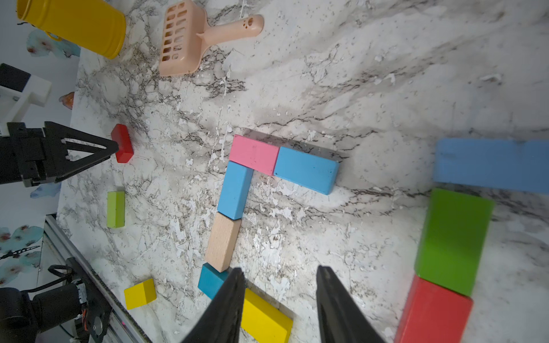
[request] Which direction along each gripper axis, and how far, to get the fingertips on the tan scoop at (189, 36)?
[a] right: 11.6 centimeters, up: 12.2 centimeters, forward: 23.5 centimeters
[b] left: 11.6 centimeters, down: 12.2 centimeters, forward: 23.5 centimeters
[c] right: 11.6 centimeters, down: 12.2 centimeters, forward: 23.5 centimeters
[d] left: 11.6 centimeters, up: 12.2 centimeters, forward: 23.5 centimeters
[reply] [d] left: 11.6 centimeters, up: 12.2 centimeters, forward: 23.5 centimeters
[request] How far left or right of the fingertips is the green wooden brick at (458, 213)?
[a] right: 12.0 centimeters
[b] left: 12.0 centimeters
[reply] [a] right: 12.0 centimeters
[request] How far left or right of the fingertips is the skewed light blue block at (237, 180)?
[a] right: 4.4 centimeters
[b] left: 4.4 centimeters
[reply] [b] left: 4.4 centimeters
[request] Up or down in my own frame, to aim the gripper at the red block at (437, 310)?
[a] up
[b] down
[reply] [b] down
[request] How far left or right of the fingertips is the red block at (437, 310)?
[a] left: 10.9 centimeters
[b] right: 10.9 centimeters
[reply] [b] right: 10.9 centimeters
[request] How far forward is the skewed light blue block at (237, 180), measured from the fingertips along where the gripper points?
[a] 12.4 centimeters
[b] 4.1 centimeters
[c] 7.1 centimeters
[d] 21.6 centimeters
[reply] [a] 12.4 centimeters
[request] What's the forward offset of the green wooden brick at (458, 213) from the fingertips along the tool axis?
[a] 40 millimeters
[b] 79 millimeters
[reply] [a] 40 millimeters
